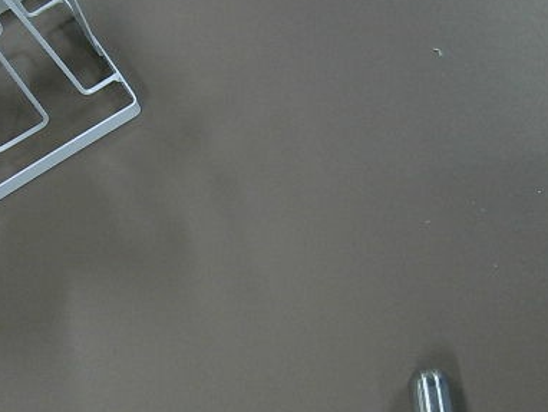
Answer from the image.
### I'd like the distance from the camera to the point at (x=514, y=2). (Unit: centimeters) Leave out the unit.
48.4

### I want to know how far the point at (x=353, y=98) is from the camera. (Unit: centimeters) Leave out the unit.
45.9

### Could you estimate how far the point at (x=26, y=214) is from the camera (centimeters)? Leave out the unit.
43.2

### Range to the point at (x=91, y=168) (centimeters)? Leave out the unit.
44.3

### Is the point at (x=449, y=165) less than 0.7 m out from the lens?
Yes

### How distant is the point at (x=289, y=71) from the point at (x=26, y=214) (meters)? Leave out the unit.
0.201

